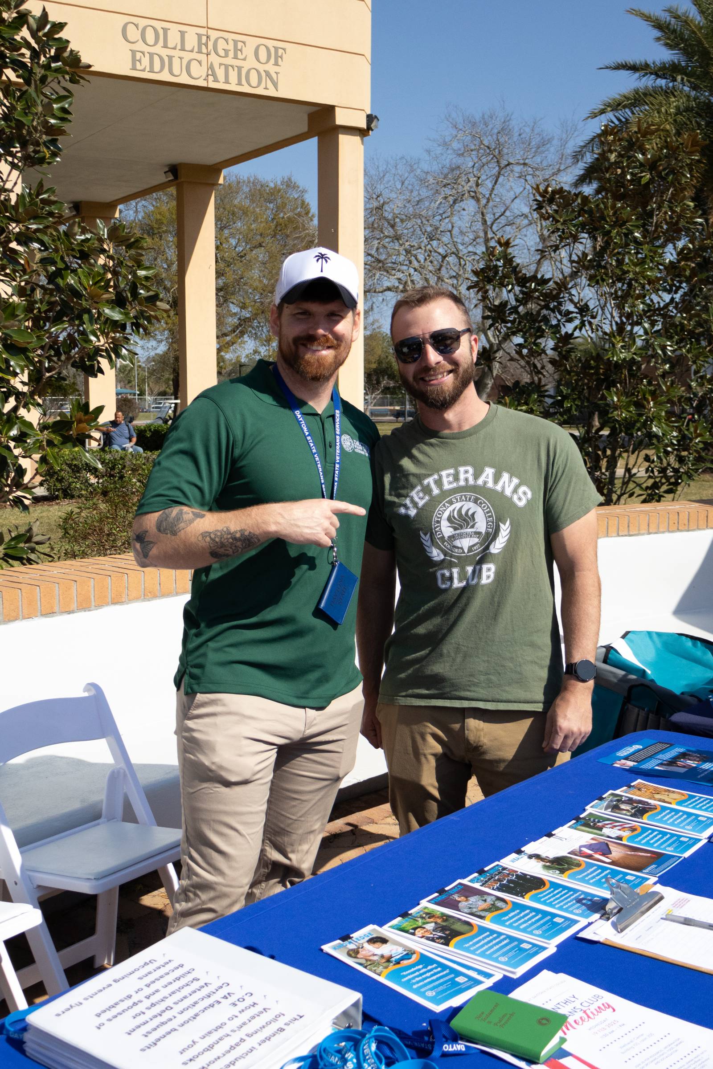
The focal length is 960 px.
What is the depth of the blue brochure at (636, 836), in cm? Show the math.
Endpoints: (575, 818), (697, 849)
Real size ≈ 24.1 cm
Size in pixels = √((697 - 575)² + (849 - 818)²) = 126 px
Depth = focal length · real size / size in pixels = 960 · 24.1 / 126 = 183.6 cm
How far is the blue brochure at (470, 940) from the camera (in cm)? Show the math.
Endpoints: (398, 916), (537, 962)
Real size ≈ 21.8 cm
Size in pixels = √((537 - 398)² + (962 - 916)²) = 146 px
Depth = focal length · real size / size in pixels = 960 · 21.8 / 146 = 143.3 cm
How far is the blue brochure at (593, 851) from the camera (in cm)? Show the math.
Endpoints: (541, 838), (675, 863)
Real size ≈ 24.9 cm
Size in pixels = √((675 - 541)² + (863 - 838)²) = 136 px
Depth = focal length · real size / size in pixels = 960 · 24.9 / 136 = 175.8 cm
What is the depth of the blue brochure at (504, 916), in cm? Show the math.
Endpoints: (437, 891), (572, 934)
Real size ≈ 22.5 cm
Size in pixels = √((572 - 437)² + (934 - 891)²) = 142 px
Depth = focal length · real size / size in pixels = 960 · 22.5 / 142 = 152.1 cm
